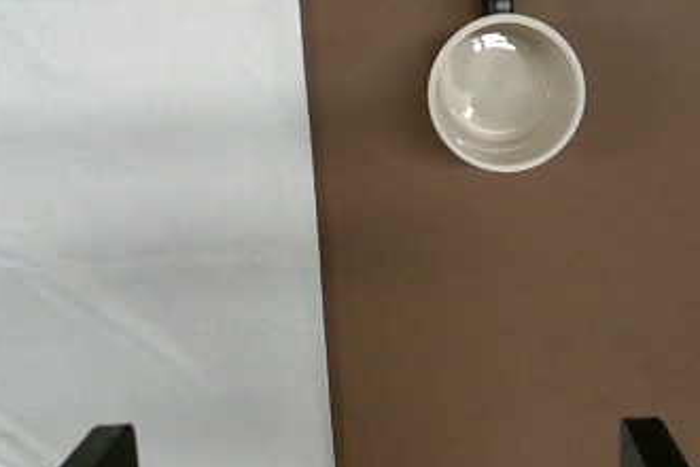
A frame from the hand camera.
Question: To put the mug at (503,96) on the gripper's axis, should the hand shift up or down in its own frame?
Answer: Up.

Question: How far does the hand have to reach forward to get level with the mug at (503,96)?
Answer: 414 millimetres.

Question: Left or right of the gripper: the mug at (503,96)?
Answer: Right.

